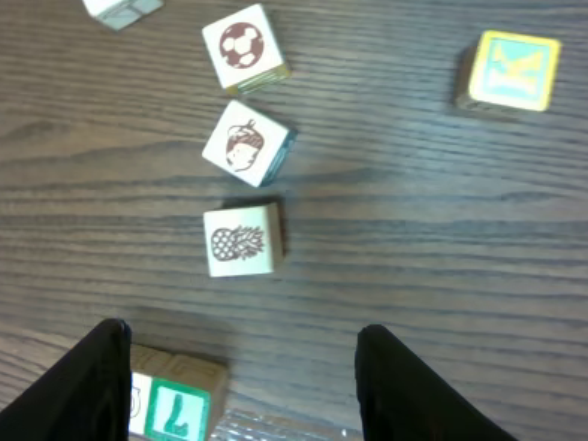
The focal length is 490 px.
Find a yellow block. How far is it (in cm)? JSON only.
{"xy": [515, 68], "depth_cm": 19.6}
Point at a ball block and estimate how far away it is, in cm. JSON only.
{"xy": [238, 48], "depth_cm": 22.1}
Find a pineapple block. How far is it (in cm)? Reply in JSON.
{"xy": [241, 239], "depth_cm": 22.0}
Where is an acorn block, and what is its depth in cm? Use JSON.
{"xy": [249, 144], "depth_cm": 21.9}
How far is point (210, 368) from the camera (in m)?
0.247
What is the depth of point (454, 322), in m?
0.229
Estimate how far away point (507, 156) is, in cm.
22.5
